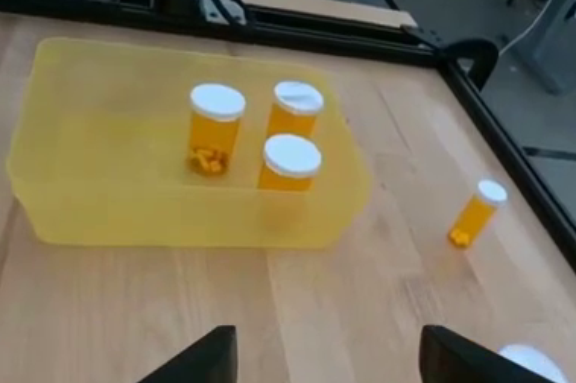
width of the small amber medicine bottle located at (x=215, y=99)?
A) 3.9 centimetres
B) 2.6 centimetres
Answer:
A) 3.9 centimetres
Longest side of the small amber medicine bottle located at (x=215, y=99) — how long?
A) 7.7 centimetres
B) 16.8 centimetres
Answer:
A) 7.7 centimetres
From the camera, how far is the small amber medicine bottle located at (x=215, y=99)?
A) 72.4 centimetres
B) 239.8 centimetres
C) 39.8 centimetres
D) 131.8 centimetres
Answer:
C) 39.8 centimetres
